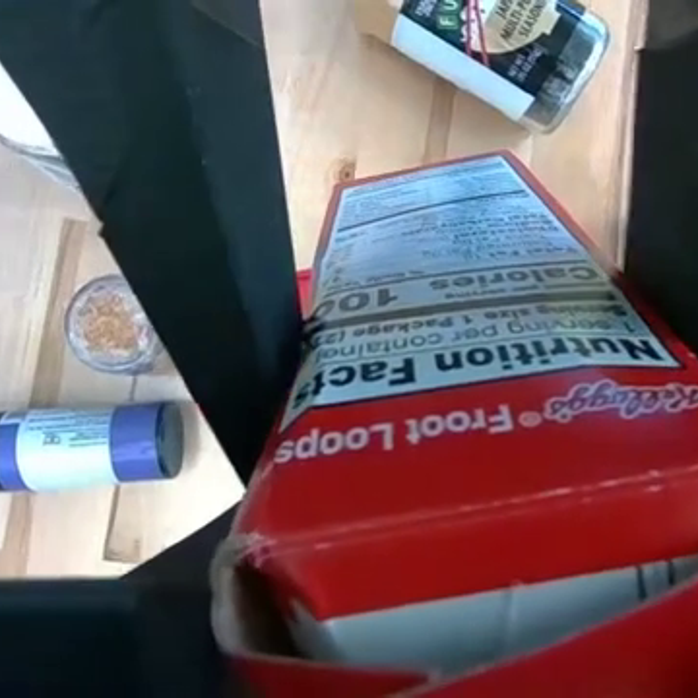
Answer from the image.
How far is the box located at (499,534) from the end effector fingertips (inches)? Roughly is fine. 3
